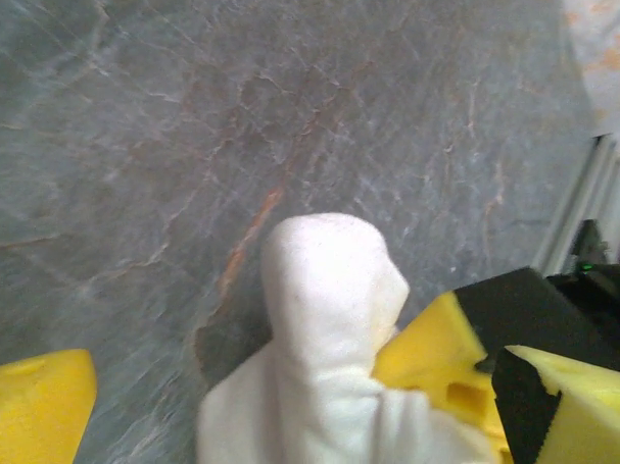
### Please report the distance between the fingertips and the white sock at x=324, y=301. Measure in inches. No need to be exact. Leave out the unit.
1

